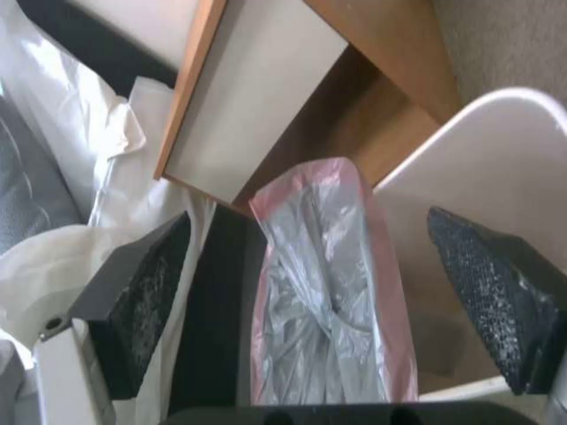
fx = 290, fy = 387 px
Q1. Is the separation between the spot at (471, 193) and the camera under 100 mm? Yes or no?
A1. No.

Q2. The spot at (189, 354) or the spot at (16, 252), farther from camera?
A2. The spot at (189, 354).

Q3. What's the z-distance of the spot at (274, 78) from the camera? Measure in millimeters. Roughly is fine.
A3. About 414 mm.

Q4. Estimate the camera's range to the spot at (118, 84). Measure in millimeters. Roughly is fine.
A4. About 735 mm.

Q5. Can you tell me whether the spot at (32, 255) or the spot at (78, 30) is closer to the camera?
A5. The spot at (32, 255).

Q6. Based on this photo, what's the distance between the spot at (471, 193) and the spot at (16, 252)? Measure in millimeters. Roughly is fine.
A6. About 560 mm.

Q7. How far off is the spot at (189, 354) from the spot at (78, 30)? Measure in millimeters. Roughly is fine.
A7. About 633 mm.

